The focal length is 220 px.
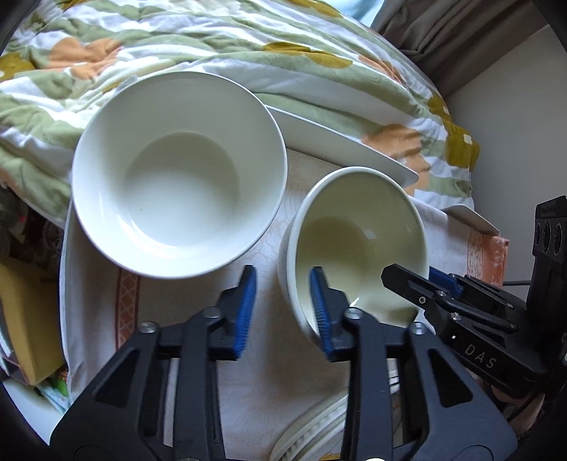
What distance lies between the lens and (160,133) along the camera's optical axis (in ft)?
0.408

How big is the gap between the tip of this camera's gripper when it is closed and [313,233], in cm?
4.1

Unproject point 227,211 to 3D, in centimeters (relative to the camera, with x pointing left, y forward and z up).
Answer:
(3.9, 14.7, 0.4)

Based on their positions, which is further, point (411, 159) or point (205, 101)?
point (411, 159)

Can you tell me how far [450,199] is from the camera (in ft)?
1.888

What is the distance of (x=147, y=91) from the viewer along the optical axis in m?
0.091

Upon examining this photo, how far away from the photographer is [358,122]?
0.485 meters

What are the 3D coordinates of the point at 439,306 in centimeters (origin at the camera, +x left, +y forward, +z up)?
(-9.0, 9.5, -5.1)

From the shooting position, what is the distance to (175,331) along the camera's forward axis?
0.232 ft

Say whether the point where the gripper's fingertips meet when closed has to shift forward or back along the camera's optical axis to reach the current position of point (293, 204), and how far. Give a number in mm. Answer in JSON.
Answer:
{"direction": "forward", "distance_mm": 36}

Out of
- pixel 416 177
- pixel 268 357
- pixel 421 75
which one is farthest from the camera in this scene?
pixel 421 75

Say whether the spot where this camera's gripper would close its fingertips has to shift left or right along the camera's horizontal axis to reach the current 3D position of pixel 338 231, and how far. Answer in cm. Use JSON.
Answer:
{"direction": "right", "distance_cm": 4.2}

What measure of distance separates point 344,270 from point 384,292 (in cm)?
3.7

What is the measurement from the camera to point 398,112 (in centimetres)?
50.2

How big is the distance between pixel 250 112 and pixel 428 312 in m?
0.158

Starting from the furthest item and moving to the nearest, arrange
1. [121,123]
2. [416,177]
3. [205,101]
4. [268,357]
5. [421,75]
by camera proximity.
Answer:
[421,75], [416,177], [268,357], [205,101], [121,123]

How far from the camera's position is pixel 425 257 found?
0.441 feet

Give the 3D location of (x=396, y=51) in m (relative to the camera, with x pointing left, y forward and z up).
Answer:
(-0.543, 0.721, 0.801)

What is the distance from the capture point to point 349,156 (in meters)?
0.175

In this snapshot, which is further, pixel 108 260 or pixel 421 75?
pixel 421 75

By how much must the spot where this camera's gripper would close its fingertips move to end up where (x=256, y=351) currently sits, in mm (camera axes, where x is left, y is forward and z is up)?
(20, 4, -62)

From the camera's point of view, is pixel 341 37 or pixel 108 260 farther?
pixel 341 37

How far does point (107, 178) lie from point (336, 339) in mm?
142

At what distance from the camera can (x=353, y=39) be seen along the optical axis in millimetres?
562

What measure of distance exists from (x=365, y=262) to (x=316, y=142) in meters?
0.105

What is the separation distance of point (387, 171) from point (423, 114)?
1.947 ft

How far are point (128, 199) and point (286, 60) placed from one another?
1.353ft
